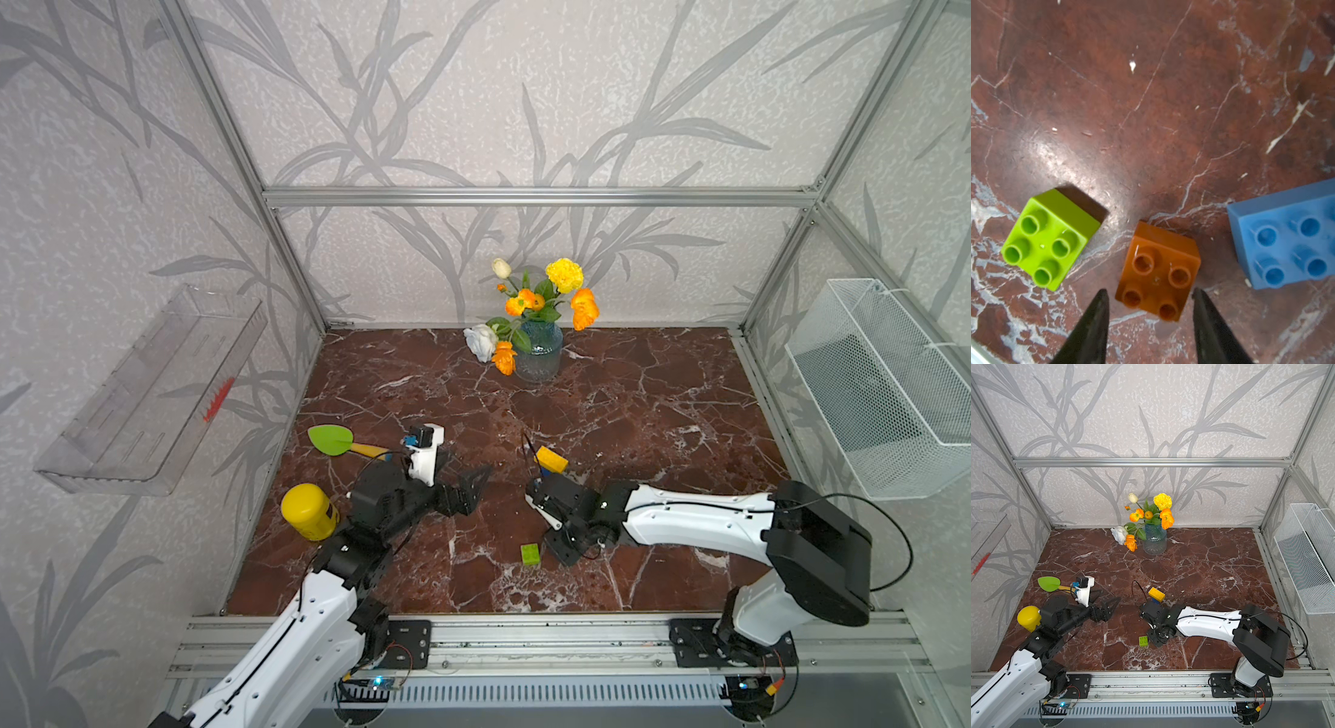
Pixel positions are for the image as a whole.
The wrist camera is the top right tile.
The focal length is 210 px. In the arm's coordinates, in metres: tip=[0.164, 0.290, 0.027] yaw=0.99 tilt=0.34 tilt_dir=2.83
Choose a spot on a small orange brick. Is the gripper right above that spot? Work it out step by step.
Small orange brick: at (1158, 270)
Spot straight below the gripper: (1151, 298)
Offset right in the picture ≈ 0.003 m
Offset up in the picture ≈ 0.013 m
Picture right, in the arm's axes = (cos(yaw), sin(yaw)) = (cos(0.99), sin(0.99)) = (0.549, 0.836)
Picture up, in the arm's axes = (-sin(yaw), cos(yaw)) = (-0.836, 0.549)
Move = offset right × picture right + offset up × picture up = 0.003 × (0.549, 0.836) + 0.013 × (-0.836, 0.549) = (-0.009, 0.010) m
Goal = tip + move = (0.164, 0.290) + (-0.009, 0.010) = (0.155, 0.300) m
Length of the move = √((-0.009)² + 0.010²) = 0.013 m
Lined up (within 0.02 m)? 0.013 < 0.02, so yes
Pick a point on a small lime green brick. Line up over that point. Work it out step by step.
Small lime green brick: at (1048, 237)
Spot straight below the gripper: (1151, 298)
Offset right in the picture ≈ -0.047 m
Offset up in the picture ≈ 0.024 m
Picture right, in the arm's axes = (cos(yaw), sin(yaw)) = (cos(0.99), sin(0.99)) = (0.549, 0.836)
Picture up, in the arm's axes = (-sin(yaw), cos(yaw)) = (-0.836, 0.549)
Move = offset right × picture right + offset up × picture up = -0.047 × (0.549, 0.836) + 0.024 × (-0.836, 0.549) = (-0.046, -0.026) m
Goal = tip + move = (0.164, 0.290) + (-0.046, -0.026) = (0.118, 0.264) m
Length of the move = √((-0.046)² + (-0.026)²) = 0.053 m
Lined up before moving (within 0.02 m)? 0.053 ≥ 0.02, so no
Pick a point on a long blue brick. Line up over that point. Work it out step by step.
Long blue brick: at (1323, 229)
Spot straight below the gripper: (1151, 298)
Offset right in the picture ≈ 0.070 m
Offset up in the picture ≈ 0.033 m
Picture right, in the arm's axes = (cos(yaw), sin(yaw)) = (cos(0.99), sin(0.99)) = (0.549, 0.836)
Picture up, in the arm's axes = (-sin(yaw), cos(yaw)) = (-0.836, 0.549)
Move = offset right × picture right + offset up × picture up = 0.070 × (0.549, 0.836) + 0.033 × (-0.836, 0.549) = (0.011, 0.077) m
Goal = tip + move = (0.164, 0.290) + (0.011, 0.077) = (0.175, 0.367) m
Length of the move = √(0.011² + 0.077²) = 0.078 m
Lined up before moving (within 0.02 m)? 0.078 ≥ 0.02, so no
